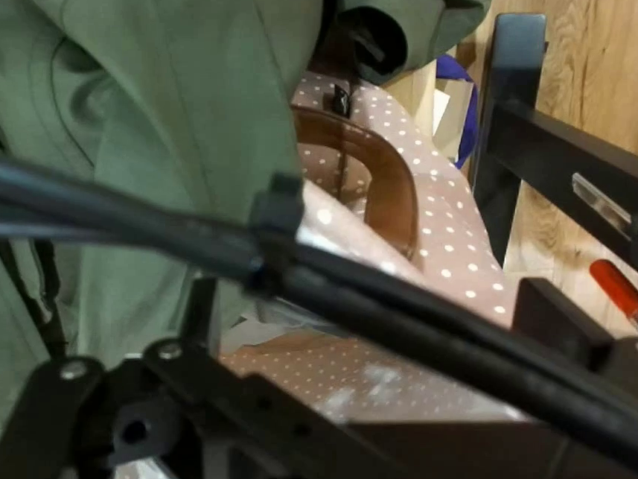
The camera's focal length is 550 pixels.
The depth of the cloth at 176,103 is 178 millimeters.
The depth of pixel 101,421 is 104 millimeters.
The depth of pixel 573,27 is 965 millimeters.
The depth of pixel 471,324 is 93 millimeters.
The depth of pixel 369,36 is 458 millimeters.
